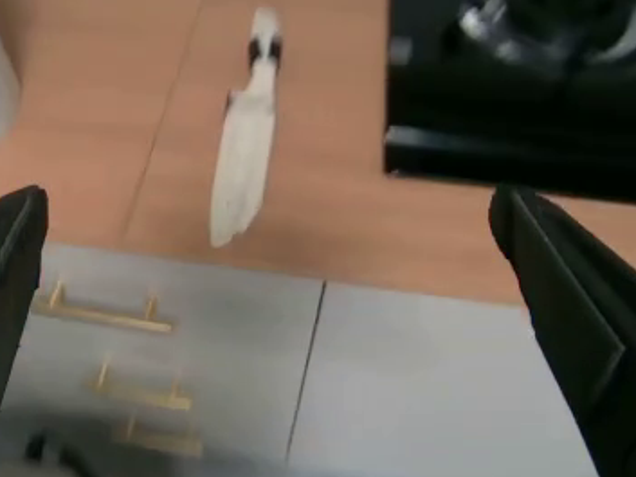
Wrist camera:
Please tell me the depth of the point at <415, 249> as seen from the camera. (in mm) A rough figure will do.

451 millimeters, roughly.

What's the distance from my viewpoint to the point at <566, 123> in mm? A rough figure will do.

521 millimeters, roughly.

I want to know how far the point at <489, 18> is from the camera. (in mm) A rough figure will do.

578 millimeters from the camera.

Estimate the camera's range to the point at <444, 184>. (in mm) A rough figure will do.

477 millimeters.

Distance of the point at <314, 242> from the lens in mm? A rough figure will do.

446 millimeters or so.

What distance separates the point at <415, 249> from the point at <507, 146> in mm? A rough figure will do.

Around 127 millimeters, point to point.

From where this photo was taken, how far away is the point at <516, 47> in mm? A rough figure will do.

About 562 millimeters from the camera.

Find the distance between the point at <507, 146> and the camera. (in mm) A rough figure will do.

503 millimeters from the camera.

